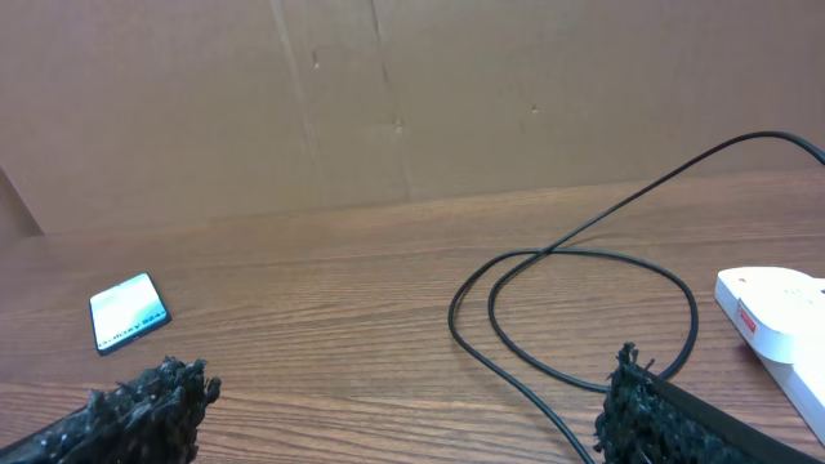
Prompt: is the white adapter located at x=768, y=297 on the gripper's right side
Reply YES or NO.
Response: YES

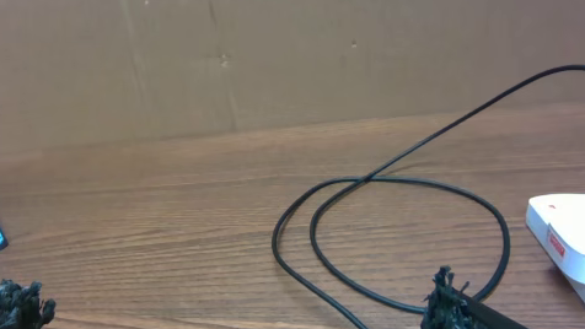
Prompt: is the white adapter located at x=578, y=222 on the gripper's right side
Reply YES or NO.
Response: YES

